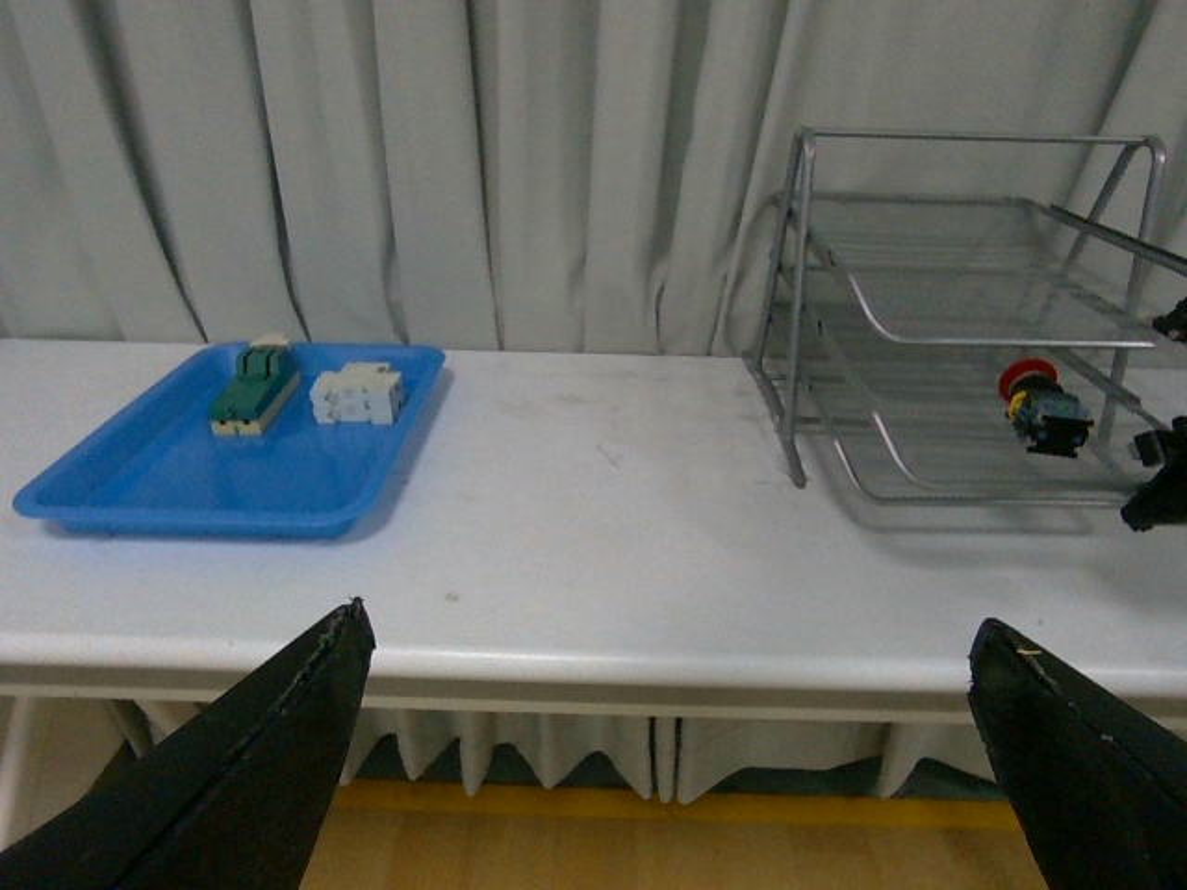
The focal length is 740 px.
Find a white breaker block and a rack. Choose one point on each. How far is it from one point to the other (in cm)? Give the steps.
White breaker block: pixel (360, 394), depth ~ 67.8 cm
Rack: pixel (1048, 286), depth ~ 66.9 cm
Gap across the image ~ 63.6 cm
Depth gap = 67.8 - 66.9 = 0.9 cm
Straight-line distance = sqrt(gap across the image**2 + depth gap**2) = sqrt(63.6**2 + 0.9**2) = 63.6 cm
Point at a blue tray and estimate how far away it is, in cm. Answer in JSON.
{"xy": [151, 473], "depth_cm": 62.3}
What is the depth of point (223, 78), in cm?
68.5
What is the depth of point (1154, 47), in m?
0.629
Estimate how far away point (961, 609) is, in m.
0.490
